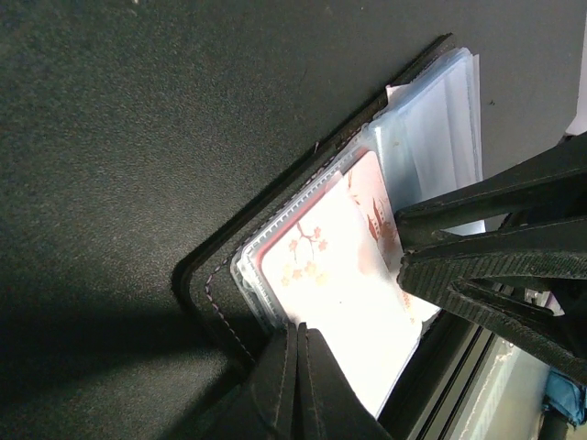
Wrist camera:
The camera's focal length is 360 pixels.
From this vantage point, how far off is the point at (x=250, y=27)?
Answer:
The point at (x=250, y=27) sits about 8.1 cm away.
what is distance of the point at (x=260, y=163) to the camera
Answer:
Around 8.8 cm.
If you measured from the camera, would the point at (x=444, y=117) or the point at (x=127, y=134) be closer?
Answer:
That would be the point at (x=127, y=134).
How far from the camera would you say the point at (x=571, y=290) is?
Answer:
12.7 cm or so.
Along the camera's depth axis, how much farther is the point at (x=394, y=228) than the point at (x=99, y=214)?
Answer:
That's about 6.2 cm.
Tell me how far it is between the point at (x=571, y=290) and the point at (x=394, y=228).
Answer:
About 6.8 cm, straight-line.
